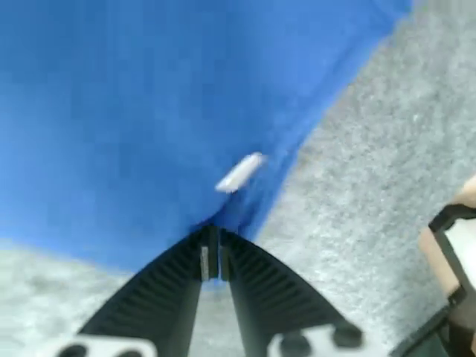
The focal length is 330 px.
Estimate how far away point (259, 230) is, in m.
0.161
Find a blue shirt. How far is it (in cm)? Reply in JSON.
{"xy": [149, 111], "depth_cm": 12.8}
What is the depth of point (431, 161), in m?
0.145
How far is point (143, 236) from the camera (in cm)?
15.3
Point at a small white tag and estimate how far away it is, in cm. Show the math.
Location: (242, 173)
Edges: (223, 192), (261, 152)
Size in pixels = √((261 − 223)² + (192 − 152)²) = 55 px
True size ≈ 2.3 cm
Depth = focal length × true size ÷ size in pixels = 330 × 2.3 ÷ 55 = 13.8 cm
